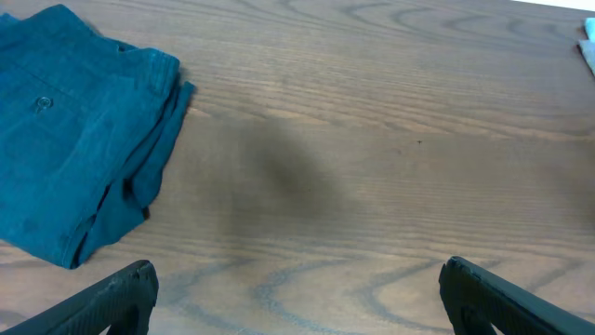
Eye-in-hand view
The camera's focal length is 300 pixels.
> Does the navy cloth at x=94, y=97 appear on the left or right relative to the tool tip?
left
> How much further along its pointing direction must the tool tip go to reach the level of the navy cloth at x=94, y=97? Give it in mm.
294
